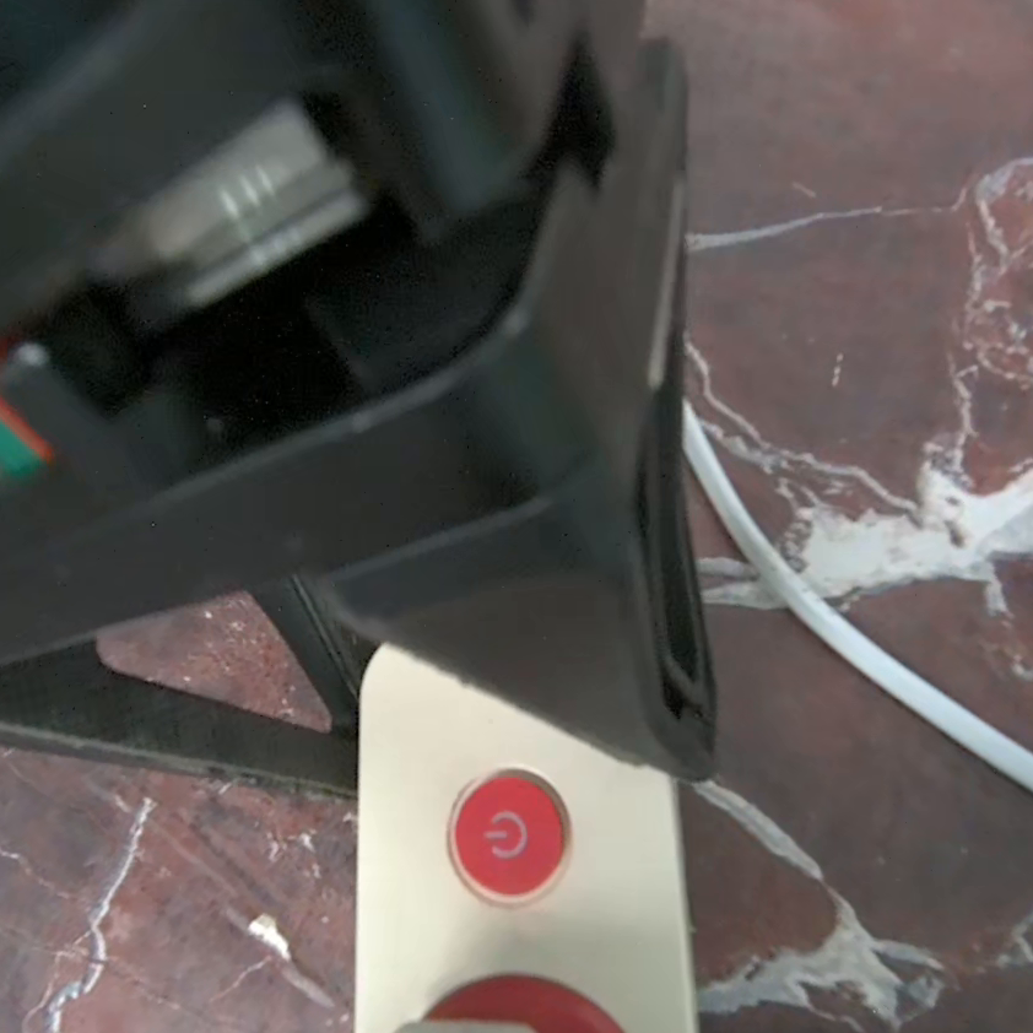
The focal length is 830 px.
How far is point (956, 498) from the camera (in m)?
0.15
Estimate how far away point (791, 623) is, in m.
0.15
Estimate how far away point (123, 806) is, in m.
0.16
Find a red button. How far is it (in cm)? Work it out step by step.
Position in the image: (507, 822)
Opposite edges: (467, 878), (552, 793)
Span in the image = √((552 − 467)² + (878 − 793)²) = 120 px
Physical span ≈ 1.6 cm
Distance from the camera = focal length × physical span ÷ span in the image = 830 × 1.6 ÷ 120 = 11.1 cm
